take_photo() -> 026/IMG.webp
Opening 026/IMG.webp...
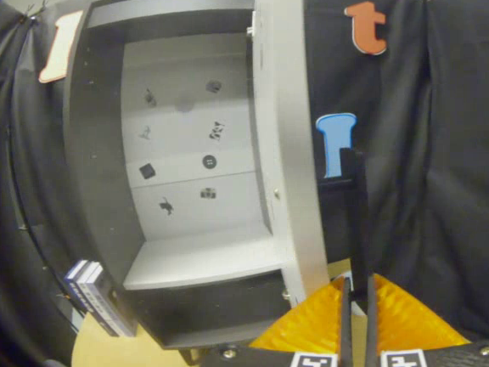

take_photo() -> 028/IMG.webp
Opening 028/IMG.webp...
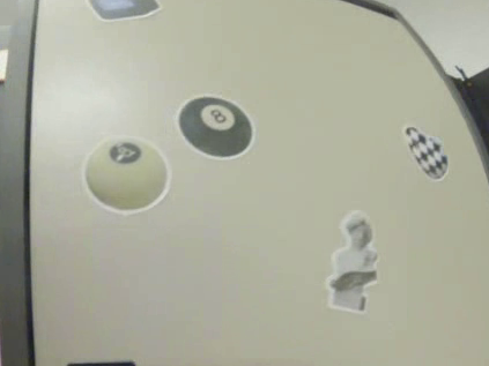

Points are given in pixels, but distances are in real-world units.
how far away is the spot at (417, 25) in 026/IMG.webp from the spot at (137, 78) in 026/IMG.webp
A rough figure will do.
107 cm
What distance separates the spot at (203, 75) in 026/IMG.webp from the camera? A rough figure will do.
73 cm
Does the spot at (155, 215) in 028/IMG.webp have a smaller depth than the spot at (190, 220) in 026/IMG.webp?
yes
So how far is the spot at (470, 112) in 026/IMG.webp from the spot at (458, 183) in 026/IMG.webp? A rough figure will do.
30 cm
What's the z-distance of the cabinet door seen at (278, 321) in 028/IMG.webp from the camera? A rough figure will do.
17 cm
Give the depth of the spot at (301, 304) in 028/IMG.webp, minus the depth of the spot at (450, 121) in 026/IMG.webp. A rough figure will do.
-60 cm
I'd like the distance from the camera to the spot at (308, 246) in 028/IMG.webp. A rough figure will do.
19 cm
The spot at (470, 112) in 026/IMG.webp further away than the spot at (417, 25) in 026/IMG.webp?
no
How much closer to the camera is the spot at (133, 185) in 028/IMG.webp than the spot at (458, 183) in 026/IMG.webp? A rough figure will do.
59 cm
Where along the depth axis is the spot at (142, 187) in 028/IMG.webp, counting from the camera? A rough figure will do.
17 cm
